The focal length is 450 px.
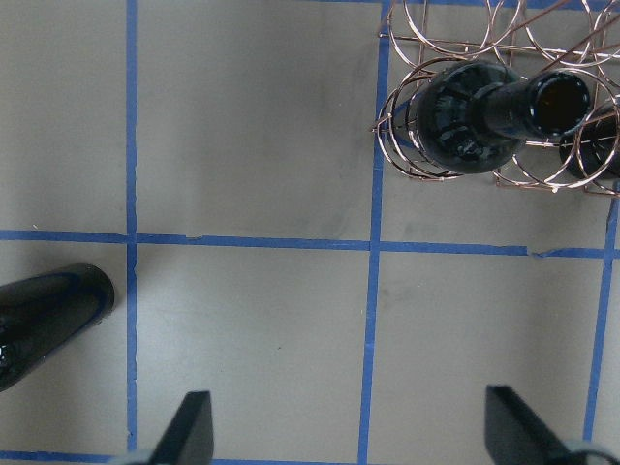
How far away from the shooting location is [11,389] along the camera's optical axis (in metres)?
0.47

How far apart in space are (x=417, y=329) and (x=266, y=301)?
0.16 m

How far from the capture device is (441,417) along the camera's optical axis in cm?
47.0

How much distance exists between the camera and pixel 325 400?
0.47 metres

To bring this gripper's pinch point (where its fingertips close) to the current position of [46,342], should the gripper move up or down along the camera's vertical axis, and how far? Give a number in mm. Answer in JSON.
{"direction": "down", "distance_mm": 23}

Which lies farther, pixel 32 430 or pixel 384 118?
pixel 32 430

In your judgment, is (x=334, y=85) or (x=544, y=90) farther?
(x=334, y=85)

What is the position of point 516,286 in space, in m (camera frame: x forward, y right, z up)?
(0.455, 0.204, -0.058)

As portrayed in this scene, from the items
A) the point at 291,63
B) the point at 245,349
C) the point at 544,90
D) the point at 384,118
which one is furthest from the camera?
the point at 245,349

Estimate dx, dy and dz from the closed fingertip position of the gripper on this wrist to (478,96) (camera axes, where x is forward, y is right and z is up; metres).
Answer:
(0.094, 0.081, 0.136)

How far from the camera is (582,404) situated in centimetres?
46.9

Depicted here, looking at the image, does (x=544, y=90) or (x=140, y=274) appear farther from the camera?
(x=140, y=274)

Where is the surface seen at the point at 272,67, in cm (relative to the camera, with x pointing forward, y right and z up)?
(43.1, -4.1, 15.6)

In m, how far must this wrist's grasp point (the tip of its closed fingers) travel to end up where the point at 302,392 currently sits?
0.33

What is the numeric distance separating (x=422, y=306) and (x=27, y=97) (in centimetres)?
44.2

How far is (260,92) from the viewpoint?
0.43 metres

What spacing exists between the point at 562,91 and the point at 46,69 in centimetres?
44.7

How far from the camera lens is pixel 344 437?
0.47 metres

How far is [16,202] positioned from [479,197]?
18.13 inches

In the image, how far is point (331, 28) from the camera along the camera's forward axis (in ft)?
1.40

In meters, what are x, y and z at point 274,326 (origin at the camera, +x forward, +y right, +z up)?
(0.459, -0.042, -0.100)

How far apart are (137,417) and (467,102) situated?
1.440 ft

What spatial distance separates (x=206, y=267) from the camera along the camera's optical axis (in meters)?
0.45

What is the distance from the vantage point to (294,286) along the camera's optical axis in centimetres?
45.5

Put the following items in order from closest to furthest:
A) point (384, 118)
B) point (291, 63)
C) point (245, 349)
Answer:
1. point (384, 118)
2. point (291, 63)
3. point (245, 349)

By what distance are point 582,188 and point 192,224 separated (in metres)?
0.39

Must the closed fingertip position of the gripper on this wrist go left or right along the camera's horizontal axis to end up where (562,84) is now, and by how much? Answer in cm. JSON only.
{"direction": "right", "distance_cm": 9.5}
